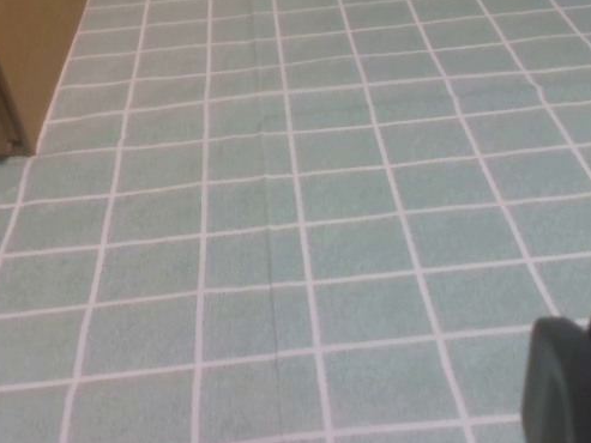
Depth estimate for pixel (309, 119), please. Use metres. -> 0.389 m.
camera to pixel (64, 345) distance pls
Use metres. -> 0.275 m.
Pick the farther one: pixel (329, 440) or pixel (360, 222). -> Pixel (360, 222).
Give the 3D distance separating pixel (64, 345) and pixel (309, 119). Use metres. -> 0.180 m.
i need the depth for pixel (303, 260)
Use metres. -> 0.302 m.
